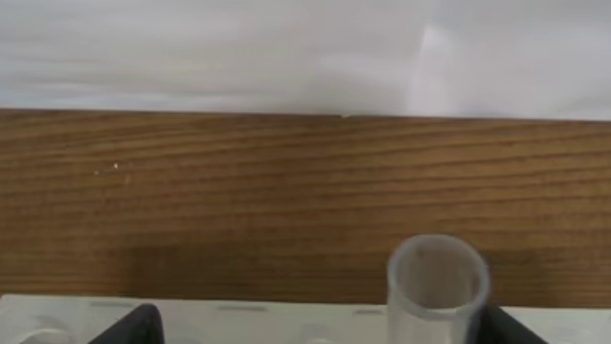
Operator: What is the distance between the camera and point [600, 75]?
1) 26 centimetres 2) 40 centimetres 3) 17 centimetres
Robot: 1)
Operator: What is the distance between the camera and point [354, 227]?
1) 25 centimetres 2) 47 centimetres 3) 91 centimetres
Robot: 1)
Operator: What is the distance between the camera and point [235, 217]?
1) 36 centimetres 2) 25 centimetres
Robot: 2)
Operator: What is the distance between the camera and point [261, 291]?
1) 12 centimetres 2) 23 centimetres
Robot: 2)
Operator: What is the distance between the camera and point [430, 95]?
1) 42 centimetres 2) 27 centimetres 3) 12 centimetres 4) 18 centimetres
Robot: 2)
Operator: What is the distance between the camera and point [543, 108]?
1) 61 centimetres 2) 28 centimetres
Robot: 2)
